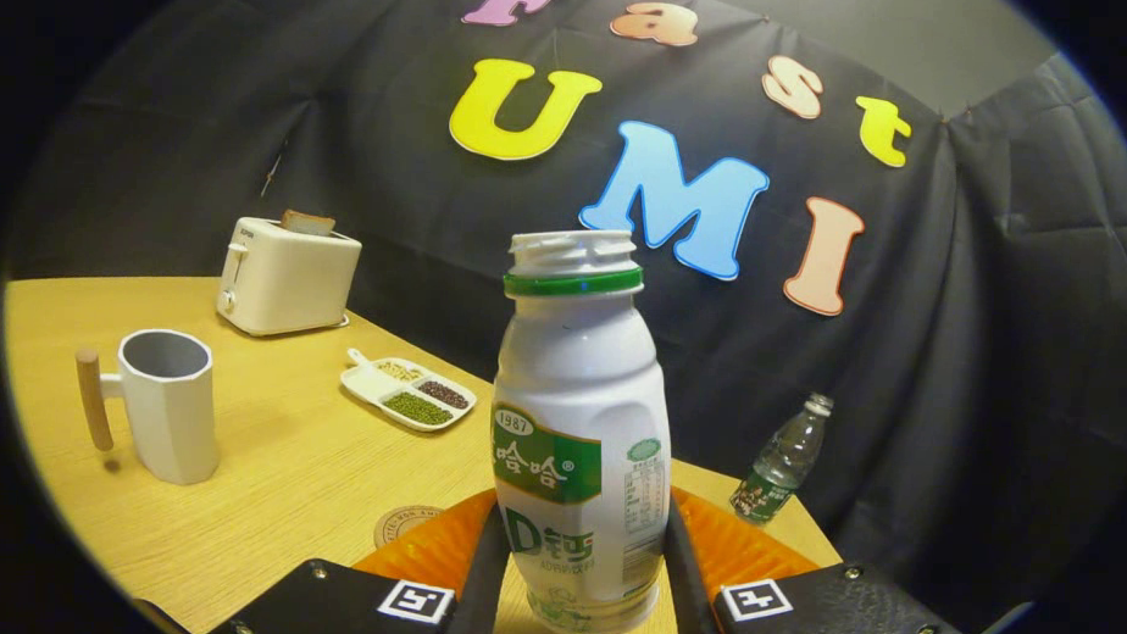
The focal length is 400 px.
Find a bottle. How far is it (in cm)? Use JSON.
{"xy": [578, 415], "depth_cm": 9.9}
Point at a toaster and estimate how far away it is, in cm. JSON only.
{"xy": [286, 281], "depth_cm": 56.5}
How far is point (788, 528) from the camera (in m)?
0.479
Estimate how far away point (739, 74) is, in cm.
73.9
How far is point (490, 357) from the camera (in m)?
0.867
